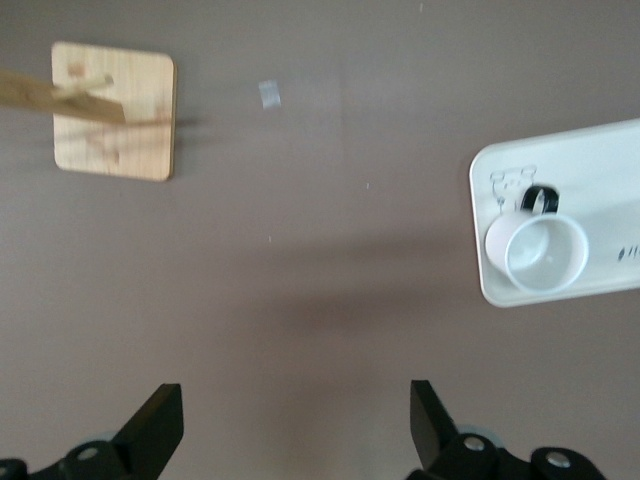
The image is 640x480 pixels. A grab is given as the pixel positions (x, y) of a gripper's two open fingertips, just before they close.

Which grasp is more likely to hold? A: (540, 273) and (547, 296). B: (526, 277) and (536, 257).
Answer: A

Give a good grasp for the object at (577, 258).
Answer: [[510, 291], [520, 272]]

